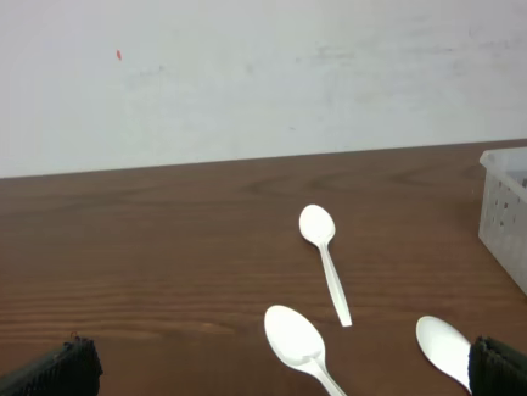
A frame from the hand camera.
(1) Is the fingertip distance to the white plastic spoon at (444, 346) shorter than 30 cm? Return a boolean.
Solution: true
